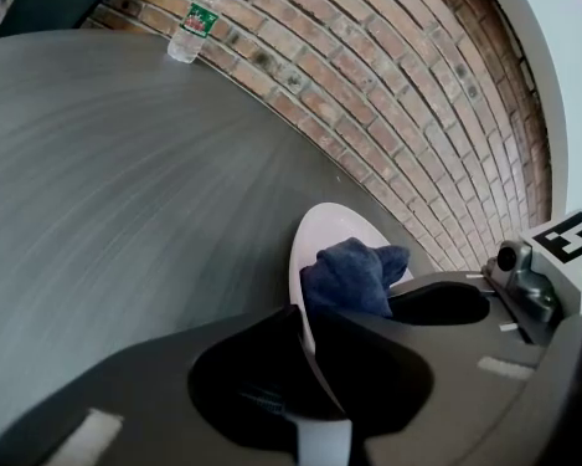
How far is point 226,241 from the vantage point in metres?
0.14

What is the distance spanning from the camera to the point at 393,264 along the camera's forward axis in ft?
0.41

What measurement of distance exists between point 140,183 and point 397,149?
22.80 inches

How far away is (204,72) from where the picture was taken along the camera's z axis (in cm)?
30.9

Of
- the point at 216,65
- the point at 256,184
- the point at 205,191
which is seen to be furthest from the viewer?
the point at 216,65

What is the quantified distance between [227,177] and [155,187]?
73 millimetres

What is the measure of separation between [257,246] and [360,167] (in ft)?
1.55

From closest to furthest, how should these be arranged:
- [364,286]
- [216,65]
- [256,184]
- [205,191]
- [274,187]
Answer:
1. [364,286]
2. [205,191]
3. [256,184]
4. [274,187]
5. [216,65]

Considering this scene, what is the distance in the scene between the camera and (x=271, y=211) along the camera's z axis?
7.73 inches

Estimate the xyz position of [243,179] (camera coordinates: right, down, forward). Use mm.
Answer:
(-52, -58, 197)

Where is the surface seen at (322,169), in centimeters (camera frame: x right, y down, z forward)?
(6.7, -13.9, 39.1)

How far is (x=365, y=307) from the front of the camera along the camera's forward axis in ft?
0.38

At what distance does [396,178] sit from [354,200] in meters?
0.23

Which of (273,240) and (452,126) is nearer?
(273,240)

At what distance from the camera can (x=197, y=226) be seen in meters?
0.13

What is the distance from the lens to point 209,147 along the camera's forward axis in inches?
7.39

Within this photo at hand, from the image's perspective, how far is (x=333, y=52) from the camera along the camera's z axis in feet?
1.05

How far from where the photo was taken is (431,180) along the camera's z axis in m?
0.50

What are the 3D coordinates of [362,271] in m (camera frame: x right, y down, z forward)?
(0.047, 0.026, 0.116)

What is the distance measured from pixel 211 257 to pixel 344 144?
48.0 cm

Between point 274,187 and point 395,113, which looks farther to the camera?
point 395,113

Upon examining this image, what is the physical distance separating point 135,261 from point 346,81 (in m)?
0.52

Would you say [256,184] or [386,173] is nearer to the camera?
[256,184]
